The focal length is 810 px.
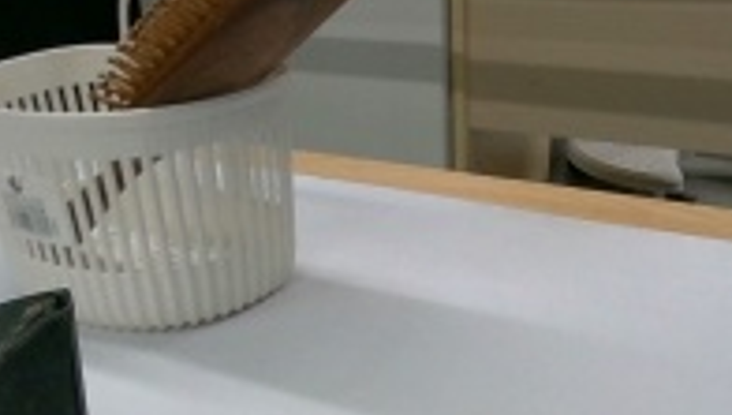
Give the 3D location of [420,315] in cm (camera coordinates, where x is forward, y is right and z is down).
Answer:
(35.6, 2.4, 4.8)

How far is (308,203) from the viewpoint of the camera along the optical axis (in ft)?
1.606

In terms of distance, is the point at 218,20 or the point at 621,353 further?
the point at 621,353

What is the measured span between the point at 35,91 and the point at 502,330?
0.882 ft

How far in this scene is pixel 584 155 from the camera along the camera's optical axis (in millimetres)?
2050

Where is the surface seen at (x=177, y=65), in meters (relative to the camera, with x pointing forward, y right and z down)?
(0.304, -0.069, -0.052)

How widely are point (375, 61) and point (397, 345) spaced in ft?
4.421

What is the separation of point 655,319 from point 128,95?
0.236m

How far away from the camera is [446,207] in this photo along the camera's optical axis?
472 mm

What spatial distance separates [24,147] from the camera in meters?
0.327

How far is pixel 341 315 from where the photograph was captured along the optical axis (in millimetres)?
361

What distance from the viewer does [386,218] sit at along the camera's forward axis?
0.462 metres

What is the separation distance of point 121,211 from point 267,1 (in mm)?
106

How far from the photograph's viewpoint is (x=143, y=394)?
311mm

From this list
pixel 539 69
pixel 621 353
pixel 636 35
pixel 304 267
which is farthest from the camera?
pixel 539 69

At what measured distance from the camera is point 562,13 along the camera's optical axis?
145.1 centimetres

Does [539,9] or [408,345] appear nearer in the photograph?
[408,345]

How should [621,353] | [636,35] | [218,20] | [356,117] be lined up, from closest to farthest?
[218,20] → [621,353] → [636,35] → [356,117]

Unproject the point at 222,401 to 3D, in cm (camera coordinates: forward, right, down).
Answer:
(30.5, -5.4, 7.4)

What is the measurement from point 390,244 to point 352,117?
1.285m

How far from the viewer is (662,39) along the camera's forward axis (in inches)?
54.66

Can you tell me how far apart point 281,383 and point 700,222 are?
0.968 feet

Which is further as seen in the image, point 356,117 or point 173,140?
point 356,117
